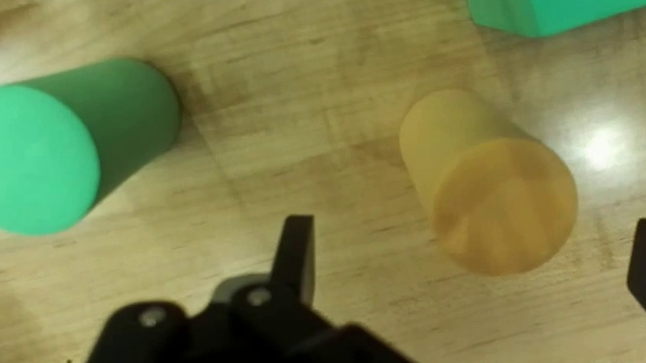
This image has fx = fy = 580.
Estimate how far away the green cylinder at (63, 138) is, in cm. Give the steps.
True span ≈ 3.8 cm
Endpoints: (49, 76), (82, 217)
Apparent span = √((82 - 49)² + (217 - 76)²) = 145 px
Distance = focal length · true span / apparent span = 580 · 3.8 / 145 = 15.2 cm
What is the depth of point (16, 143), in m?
0.143
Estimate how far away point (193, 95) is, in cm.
21.5
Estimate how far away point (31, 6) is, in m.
0.205
